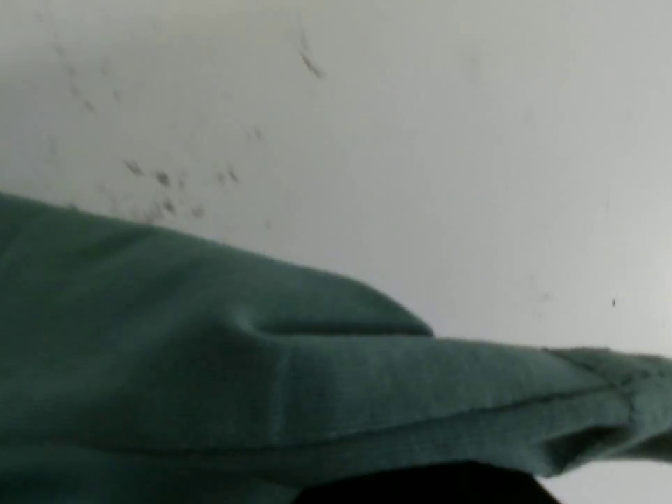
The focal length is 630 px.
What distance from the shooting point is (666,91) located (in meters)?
0.239

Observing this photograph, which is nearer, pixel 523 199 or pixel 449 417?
pixel 449 417

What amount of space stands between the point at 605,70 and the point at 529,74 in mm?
29

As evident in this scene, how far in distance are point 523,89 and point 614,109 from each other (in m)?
0.039

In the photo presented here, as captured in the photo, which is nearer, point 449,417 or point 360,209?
point 449,417

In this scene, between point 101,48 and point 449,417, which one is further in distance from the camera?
point 101,48

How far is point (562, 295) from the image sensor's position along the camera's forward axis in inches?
9.39

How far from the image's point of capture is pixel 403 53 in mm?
235

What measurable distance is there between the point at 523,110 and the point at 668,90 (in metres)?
0.060

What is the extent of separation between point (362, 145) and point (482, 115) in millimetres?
47

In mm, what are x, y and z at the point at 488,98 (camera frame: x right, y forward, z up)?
(57, 235, 58)

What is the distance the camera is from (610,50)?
233 mm

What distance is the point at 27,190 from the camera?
0.803 ft

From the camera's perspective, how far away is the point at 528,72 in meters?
0.233

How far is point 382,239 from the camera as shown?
239mm

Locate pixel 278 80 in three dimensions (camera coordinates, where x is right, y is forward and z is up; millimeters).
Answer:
(-21, 235, 62)

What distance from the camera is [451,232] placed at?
238mm

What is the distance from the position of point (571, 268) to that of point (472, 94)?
0.076 meters

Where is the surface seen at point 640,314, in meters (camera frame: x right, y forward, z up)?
(0.118, 0.238, -0.024)

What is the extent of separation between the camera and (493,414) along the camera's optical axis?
0.375ft

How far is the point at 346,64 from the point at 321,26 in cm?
1.6
